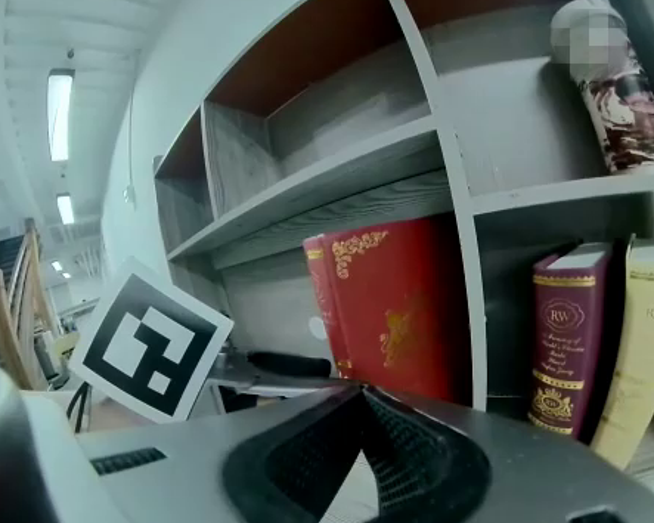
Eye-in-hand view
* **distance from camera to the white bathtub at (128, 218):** Not in the image.
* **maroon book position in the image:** (570, 340)
